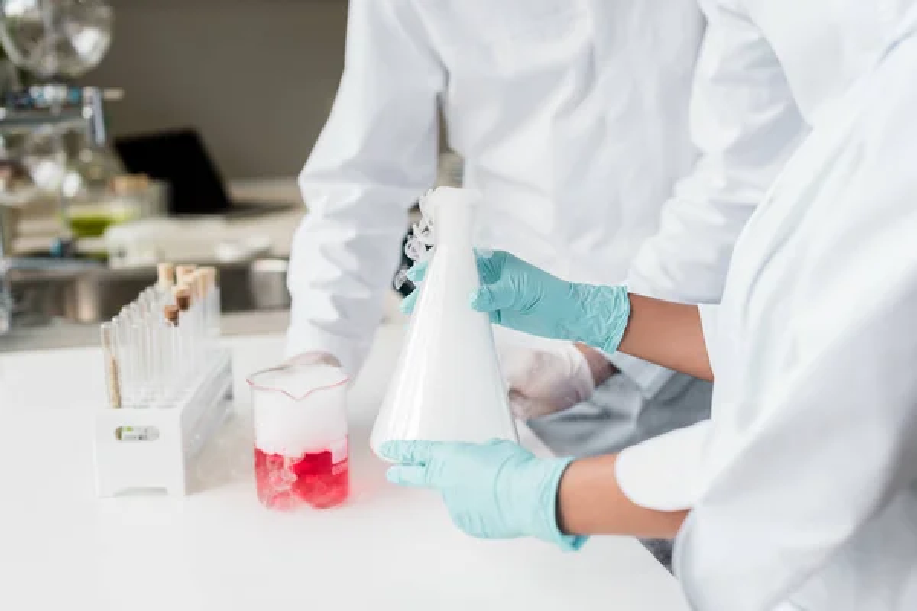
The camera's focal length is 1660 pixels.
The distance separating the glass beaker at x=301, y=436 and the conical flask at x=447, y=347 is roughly 0.16 meters.
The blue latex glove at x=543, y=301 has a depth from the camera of 1.54 meters.
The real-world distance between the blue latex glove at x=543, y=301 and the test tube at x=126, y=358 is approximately 0.38 meters.
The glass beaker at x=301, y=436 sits 1.42 meters from the camera.
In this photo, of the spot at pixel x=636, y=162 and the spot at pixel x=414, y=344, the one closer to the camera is the spot at pixel x=414, y=344.
